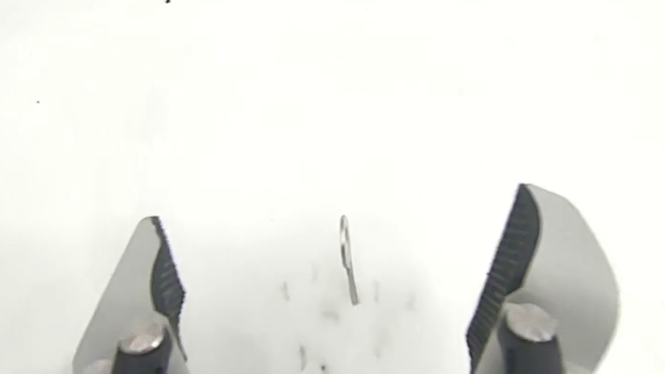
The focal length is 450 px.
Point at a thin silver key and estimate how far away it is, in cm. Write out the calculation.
Position in the image: (348, 268)
Edge pixels: (341, 216), (353, 304)
Size in the image = √((353 − 341)² + (304 − 216)²) = 89 px
True size ≈ 3.4 cm
Depth = focal length × true size / size in the image = 450 × 3.4 / 89 = 17.2 cm
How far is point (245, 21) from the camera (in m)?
0.20
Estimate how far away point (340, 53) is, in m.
0.20
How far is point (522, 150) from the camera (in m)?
0.20
